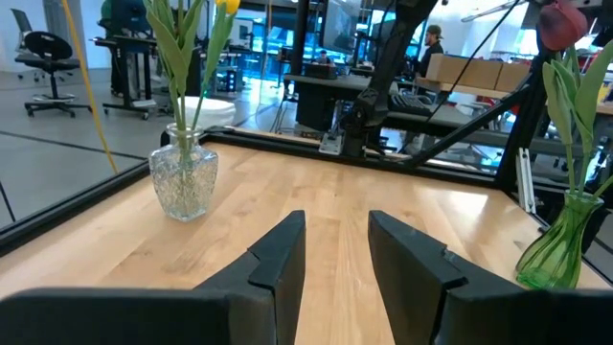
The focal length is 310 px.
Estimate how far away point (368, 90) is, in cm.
69.9
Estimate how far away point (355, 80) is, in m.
1.445
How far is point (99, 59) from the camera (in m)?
5.008
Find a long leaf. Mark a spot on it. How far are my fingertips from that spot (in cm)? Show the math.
Where the fingertips would meet: pixel (338, 230), depth: about 11.0 cm
Long leaf: pixel (560, 118), depth: about 34.2 cm
Forward = object depth - fingertip depth = 34.2 - 11.0 = 23.2 cm
Right of the fingertips: about 27.0 cm
Down from the fingertips: about -8.3 cm
Distance = sqrt(forward^2 + right^2 + down^2) = sqrt(23.2^2 + 27.0^2 + (-8.3)^2) = 36.6 cm
